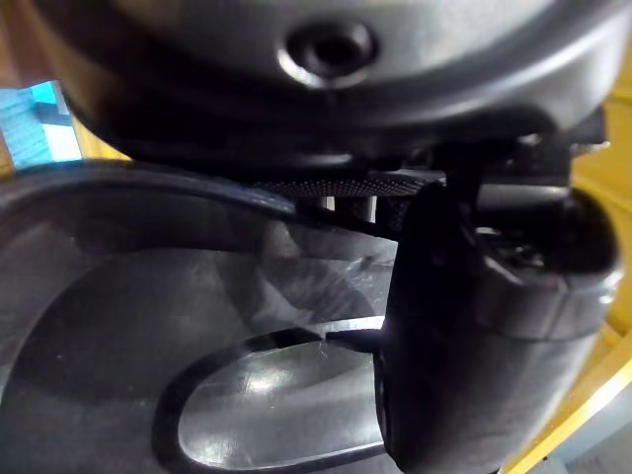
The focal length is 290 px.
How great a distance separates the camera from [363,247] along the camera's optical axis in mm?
83

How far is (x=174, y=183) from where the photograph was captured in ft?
0.20

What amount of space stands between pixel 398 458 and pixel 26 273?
95mm

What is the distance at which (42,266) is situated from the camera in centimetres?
6.1

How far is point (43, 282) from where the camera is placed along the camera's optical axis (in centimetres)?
6.3

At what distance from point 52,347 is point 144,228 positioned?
0.132 ft

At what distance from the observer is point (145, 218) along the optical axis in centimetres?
6.5

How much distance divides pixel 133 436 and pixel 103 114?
0.10m

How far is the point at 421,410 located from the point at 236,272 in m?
0.06

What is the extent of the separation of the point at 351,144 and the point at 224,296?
0.06m

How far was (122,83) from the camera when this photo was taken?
1.84 inches

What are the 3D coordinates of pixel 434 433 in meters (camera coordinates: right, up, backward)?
(0.023, -0.039, -0.065)

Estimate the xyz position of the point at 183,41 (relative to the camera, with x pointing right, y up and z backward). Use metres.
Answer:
(-0.020, 0.030, -0.041)

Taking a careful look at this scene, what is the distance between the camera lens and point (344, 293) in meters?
0.09

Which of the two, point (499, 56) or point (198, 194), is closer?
point (499, 56)

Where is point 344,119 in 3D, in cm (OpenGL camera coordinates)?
(0.3, 2.2, -4.9)

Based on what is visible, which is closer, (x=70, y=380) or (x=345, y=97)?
(x=345, y=97)

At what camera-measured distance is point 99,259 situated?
0.223ft

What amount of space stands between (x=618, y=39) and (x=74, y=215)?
9.8cm

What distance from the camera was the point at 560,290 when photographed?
0.04 metres

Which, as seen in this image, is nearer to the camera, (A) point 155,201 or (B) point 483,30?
(B) point 483,30
